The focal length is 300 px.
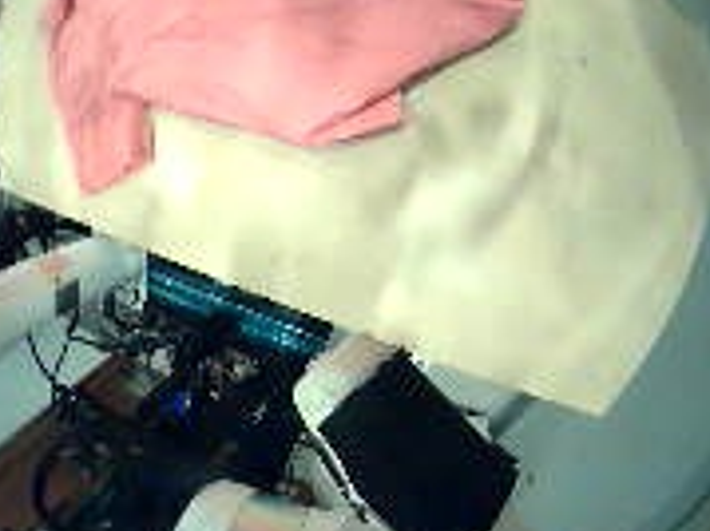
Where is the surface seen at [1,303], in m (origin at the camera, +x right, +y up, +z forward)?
(-0.385, -0.045, 0.177)

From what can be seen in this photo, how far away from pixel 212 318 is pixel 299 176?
279 mm

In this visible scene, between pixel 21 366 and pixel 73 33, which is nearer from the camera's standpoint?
pixel 73 33

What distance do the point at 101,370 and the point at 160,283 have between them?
4.509 feet

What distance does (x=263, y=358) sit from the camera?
0.44m

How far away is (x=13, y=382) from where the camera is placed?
2.595 ft

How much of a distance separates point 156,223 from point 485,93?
399 millimetres

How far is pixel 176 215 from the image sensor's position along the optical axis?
32.0 cm

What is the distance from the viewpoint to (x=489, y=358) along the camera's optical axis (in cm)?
34.2

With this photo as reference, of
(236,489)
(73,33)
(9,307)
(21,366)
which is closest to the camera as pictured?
(236,489)

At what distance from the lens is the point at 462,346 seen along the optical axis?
1.115ft

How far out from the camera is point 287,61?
251mm

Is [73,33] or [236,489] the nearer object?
[236,489]

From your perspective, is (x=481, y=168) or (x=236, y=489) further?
(x=481, y=168)

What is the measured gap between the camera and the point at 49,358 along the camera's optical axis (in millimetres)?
1062

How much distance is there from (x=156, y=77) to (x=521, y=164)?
393 millimetres

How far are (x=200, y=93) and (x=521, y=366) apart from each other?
47.5 cm

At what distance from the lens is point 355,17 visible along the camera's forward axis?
0.23m

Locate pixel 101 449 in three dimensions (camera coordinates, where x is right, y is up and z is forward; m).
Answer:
(-0.210, -0.171, 0.172)

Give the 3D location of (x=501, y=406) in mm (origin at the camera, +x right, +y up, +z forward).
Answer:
(671, -592, 1225)

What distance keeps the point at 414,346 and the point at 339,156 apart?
22.3 cm

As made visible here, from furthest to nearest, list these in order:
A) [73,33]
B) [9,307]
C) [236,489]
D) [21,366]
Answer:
[21,366]
[73,33]
[9,307]
[236,489]

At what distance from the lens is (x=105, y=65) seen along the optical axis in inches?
9.80
